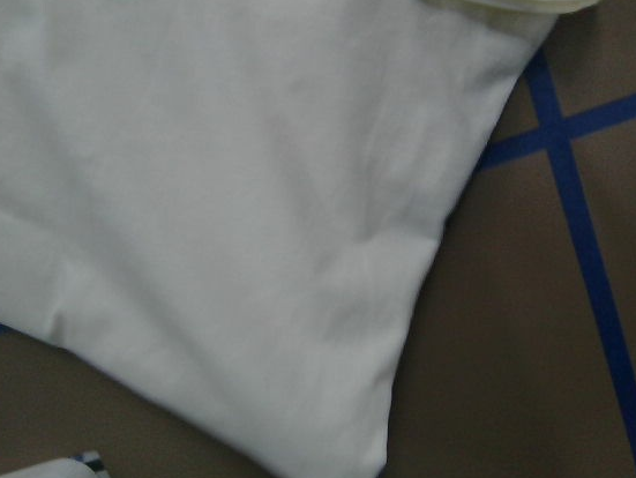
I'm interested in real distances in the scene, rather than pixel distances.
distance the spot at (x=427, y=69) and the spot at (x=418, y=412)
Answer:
157 mm
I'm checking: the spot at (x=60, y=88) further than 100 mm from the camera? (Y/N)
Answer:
Y
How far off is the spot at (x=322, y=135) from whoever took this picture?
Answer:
227 mm
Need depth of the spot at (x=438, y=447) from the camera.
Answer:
259 mm
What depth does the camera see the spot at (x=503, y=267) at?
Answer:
244 mm
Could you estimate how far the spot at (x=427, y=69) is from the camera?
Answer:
225 mm
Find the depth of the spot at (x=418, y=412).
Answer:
257 mm
